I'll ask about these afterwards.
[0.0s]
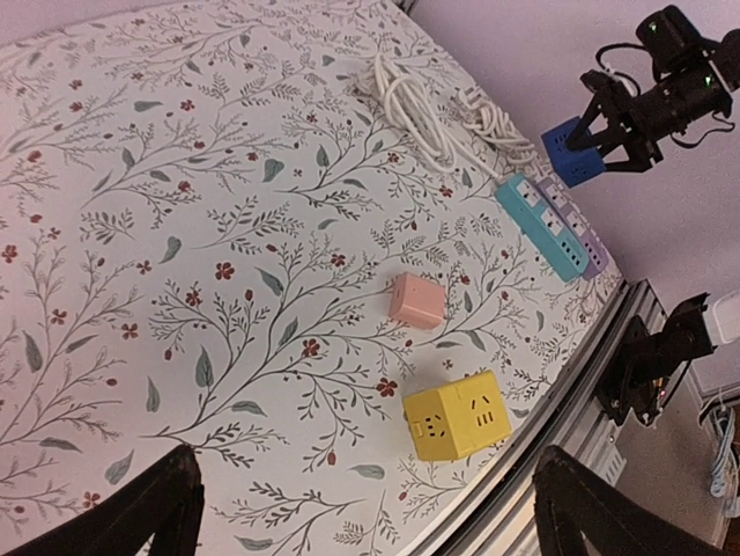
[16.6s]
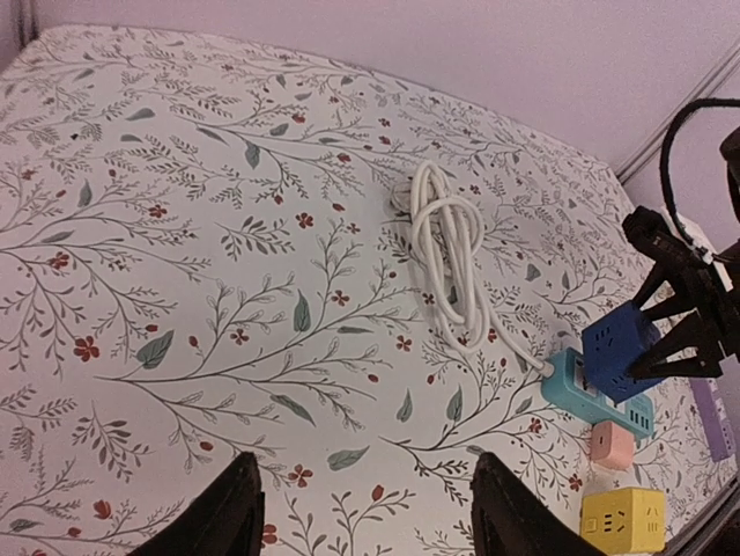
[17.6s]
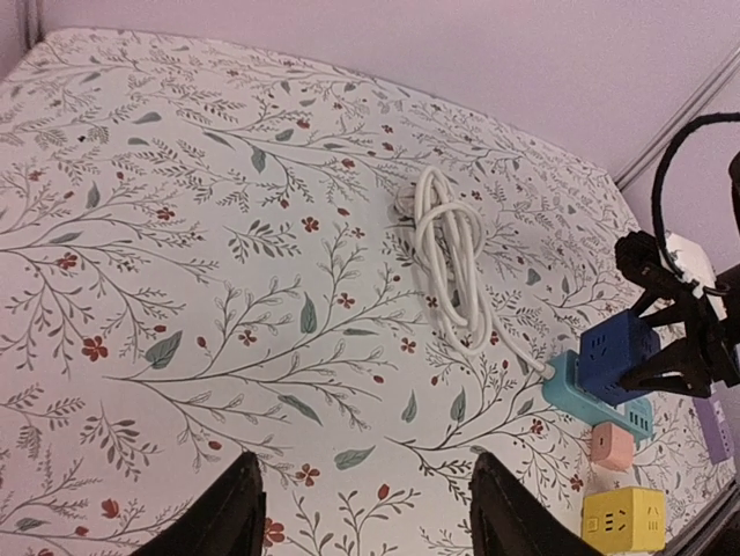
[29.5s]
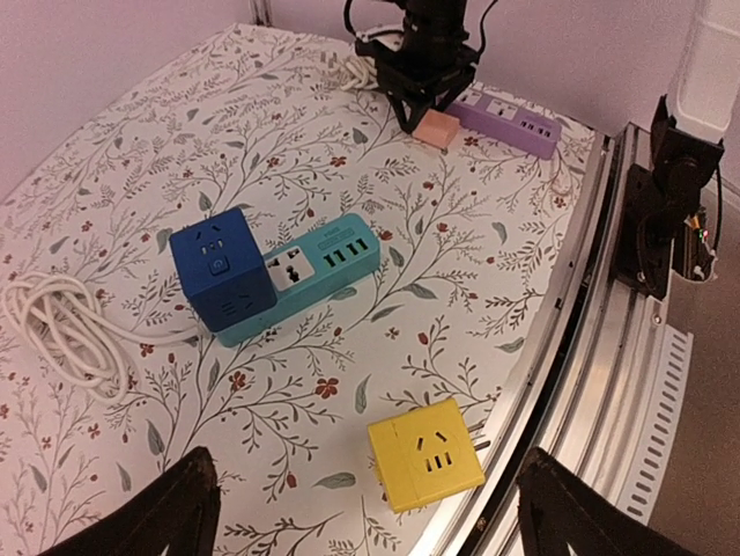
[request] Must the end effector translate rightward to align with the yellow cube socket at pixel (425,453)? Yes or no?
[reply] Yes
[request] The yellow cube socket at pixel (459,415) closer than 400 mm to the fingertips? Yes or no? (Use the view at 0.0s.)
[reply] Yes
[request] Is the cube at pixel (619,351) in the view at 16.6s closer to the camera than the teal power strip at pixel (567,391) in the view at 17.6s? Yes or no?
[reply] Yes
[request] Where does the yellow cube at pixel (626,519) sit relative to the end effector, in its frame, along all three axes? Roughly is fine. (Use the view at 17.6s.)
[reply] 217 mm right, then 200 mm down, then 66 mm forward
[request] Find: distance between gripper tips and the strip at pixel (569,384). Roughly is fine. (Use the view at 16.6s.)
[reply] Around 294 mm
